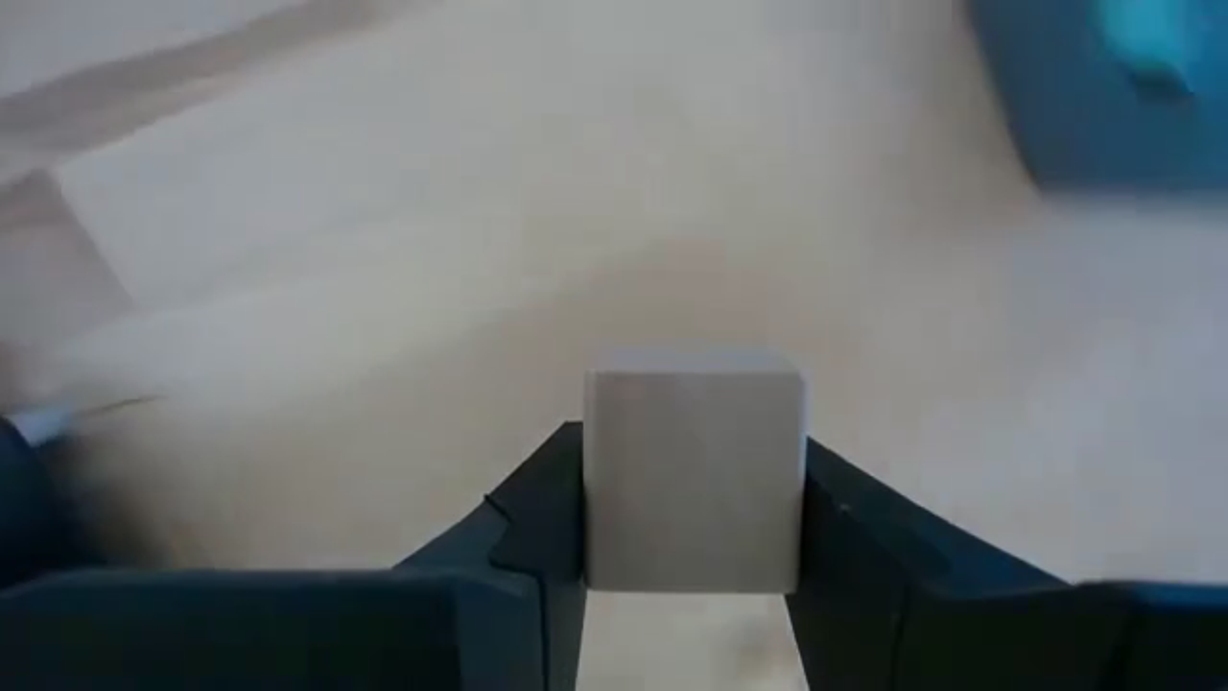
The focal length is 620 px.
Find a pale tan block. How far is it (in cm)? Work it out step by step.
Location: (693, 415)
Endpoints: (586, 472), (802, 472)
Apparent size = 802 - 586 = 216 px
Actual size ≈ 2.9 cm
Distance from the camera = focal length * actual size / apparent size = 620 * 2.9 / 216 = 8.3 cm
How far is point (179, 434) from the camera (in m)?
0.20
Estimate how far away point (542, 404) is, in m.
0.22
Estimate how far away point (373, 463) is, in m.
0.21
